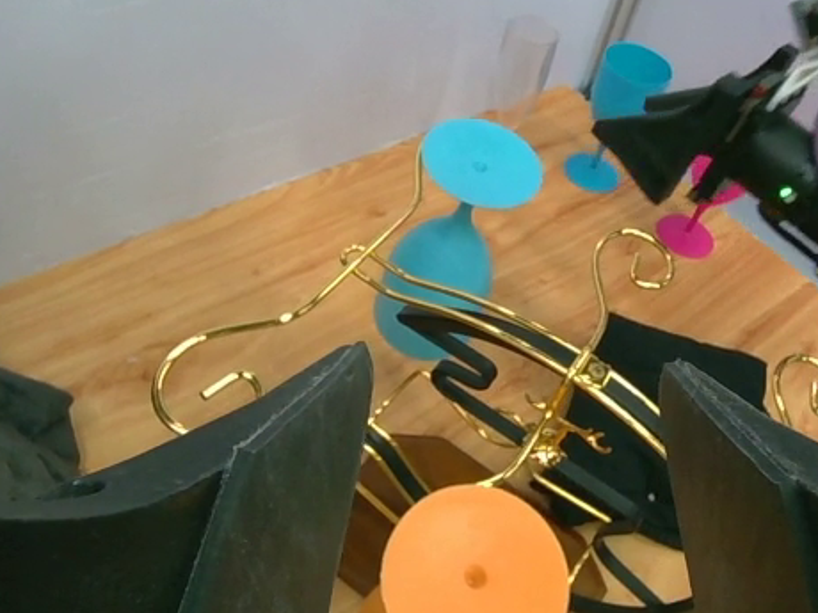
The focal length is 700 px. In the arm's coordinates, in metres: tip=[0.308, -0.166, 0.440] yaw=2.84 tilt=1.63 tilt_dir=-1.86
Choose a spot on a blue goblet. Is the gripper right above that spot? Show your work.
Blue goblet: at (477, 160)
Spot straight below the gripper: (429, 610)
Gap right in the picture ≈ 0.000 m
Gap up in the picture ≈ 0.257 m
Picture right, in the arm's axes = (cos(yaw), sin(yaw)) = (cos(2.84), sin(2.84)) = (-0.955, 0.297)
Picture up, in the arm's axes = (-sin(yaw), cos(yaw)) = (-0.297, -0.955)
Move = gap right * picture right + gap up * picture up = 0.000 * (-0.955, 0.297) + 0.257 * (-0.297, -0.955) = (-0.076, -0.245) m
New position = tip + move = (0.308, -0.166) + (-0.076, -0.245) = (0.232, -0.411) m
Length of the move = sqrt((-0.076)^2 + (-0.245)^2) = 0.257 m
Lined up (within 0.02 m)? 0.257 >= 0.02, so no
